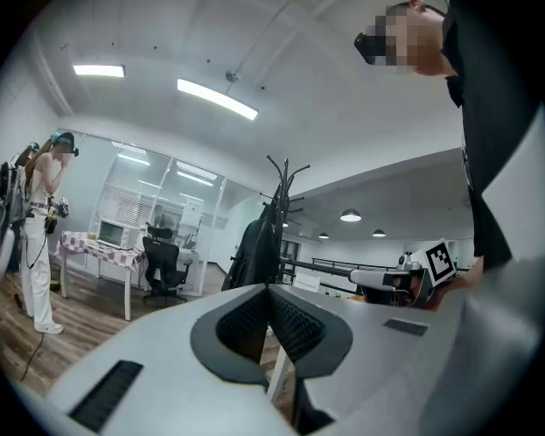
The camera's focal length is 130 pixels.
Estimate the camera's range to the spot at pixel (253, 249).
0.62 m

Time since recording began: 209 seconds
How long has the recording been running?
The recording has been running for 209 seconds.

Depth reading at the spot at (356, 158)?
1.55 m

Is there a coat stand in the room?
Yes, there is a dark coat stand near the middle of the room.

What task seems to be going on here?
People wearing head-mounted gear seem to be working with hand-held grippers, perhaps to record demonstrations.

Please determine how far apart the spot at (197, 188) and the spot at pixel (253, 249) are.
2.15 m

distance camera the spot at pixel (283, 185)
0.84 m

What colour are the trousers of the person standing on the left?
The trousers are white.

